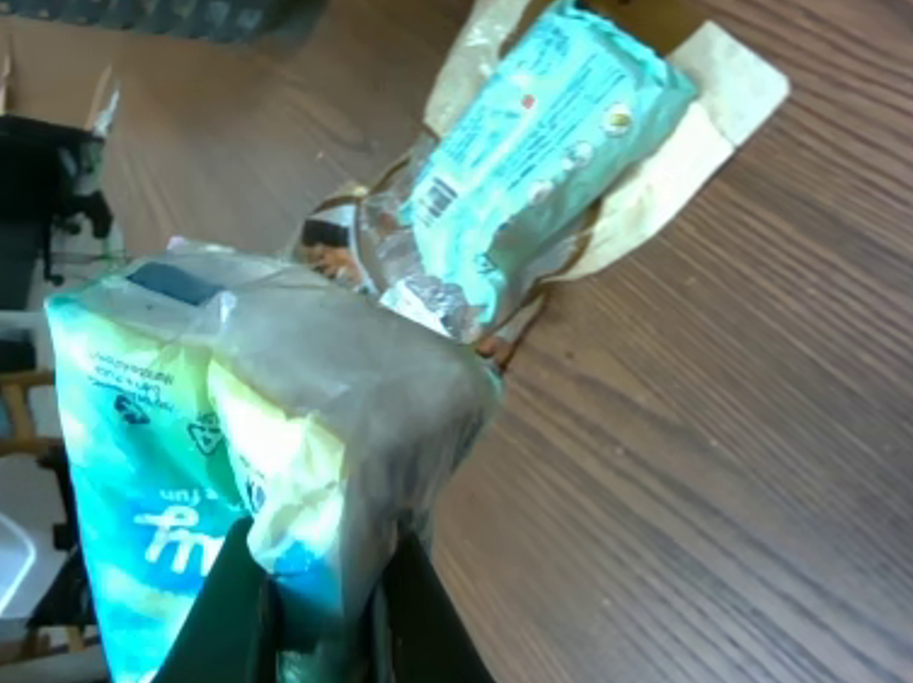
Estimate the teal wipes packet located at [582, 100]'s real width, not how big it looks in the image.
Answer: 6.4 cm, roughly.
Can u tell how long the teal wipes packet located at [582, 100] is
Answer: Looks like 12.4 cm.
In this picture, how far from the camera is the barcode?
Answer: It's 33.3 cm away.
